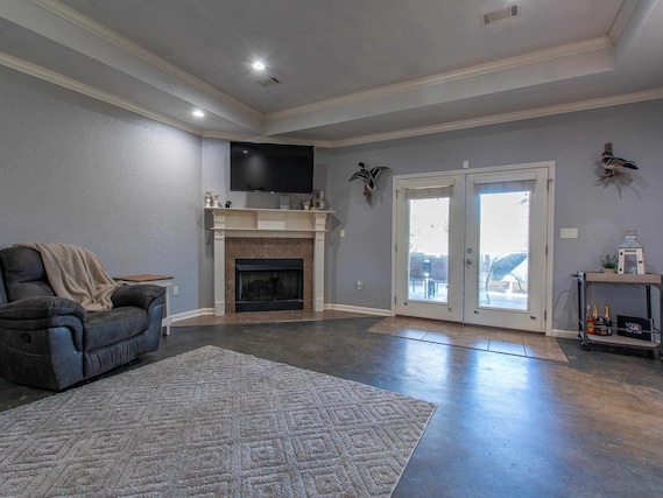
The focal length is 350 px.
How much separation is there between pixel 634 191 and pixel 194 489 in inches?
188

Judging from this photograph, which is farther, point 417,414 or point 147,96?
point 147,96

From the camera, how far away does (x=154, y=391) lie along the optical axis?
2.44 meters

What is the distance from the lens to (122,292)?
3123 millimetres

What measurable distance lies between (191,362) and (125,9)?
297cm

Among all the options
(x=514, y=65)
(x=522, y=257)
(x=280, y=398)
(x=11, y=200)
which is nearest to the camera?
(x=280, y=398)

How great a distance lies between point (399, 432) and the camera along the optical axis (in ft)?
6.62

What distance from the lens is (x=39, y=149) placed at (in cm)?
315

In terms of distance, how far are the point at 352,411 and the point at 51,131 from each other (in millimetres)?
3726

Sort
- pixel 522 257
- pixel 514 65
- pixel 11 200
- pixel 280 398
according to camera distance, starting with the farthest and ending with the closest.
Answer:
pixel 522 257, pixel 514 65, pixel 11 200, pixel 280 398

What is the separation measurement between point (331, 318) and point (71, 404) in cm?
319

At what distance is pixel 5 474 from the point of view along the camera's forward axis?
153 centimetres

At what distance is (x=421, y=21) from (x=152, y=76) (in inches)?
103

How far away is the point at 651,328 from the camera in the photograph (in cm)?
360

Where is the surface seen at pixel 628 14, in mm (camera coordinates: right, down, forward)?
(2286, -1807, 2782)

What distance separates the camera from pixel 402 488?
1566 millimetres

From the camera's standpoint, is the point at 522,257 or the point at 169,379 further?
the point at 522,257

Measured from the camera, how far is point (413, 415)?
7.24 feet

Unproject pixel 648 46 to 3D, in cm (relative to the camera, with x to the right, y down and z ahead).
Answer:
(250, -161, 286)

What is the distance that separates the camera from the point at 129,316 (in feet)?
9.30

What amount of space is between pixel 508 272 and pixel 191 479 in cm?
414

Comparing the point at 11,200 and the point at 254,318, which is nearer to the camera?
the point at 11,200

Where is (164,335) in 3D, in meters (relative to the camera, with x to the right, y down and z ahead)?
(-1.93, 1.00, 3.91)
